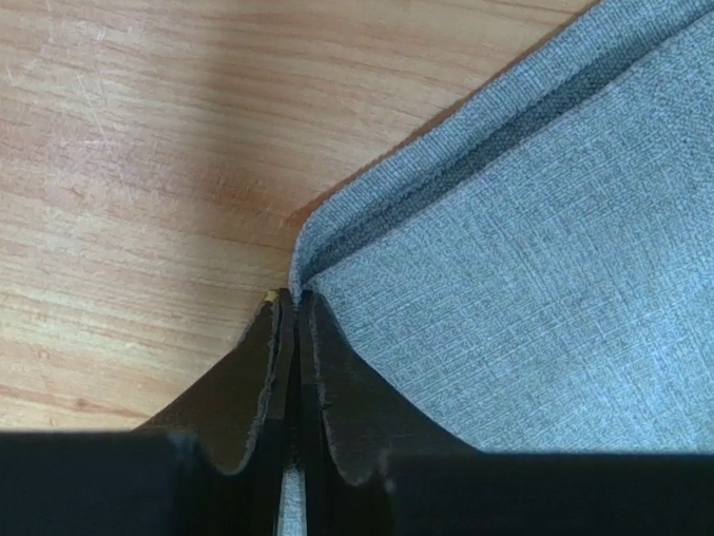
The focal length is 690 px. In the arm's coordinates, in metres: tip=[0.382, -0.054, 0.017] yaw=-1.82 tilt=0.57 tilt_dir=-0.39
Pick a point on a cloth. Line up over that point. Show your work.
Cloth: pixel (643, 267)
Where the gripper would land: (294, 300)
Offset right in the image ≈ 0.081 m
Offset up in the image ≈ 0.007 m
Image right, in the arm's axes = (cos(yaw), sin(yaw)) = (cos(-1.82), sin(-1.82)) = (-0.247, -0.969)
Image up, in the arm's axes = (-sin(yaw), cos(yaw)) = (0.969, -0.247)
Move = offset right * image right + offset up * image up = 0.081 * (-0.247, -0.969) + 0.007 * (0.969, -0.247) = (-0.013, -0.080) m
Goal = tip + move = (0.382, -0.054) + (-0.013, -0.080) = (0.369, -0.134) m
Distance to move = sqrt((-0.013)^2 + (-0.080)^2) = 0.081 m
Lined up already (within 0.02 m)? 0.081 >= 0.02, so no
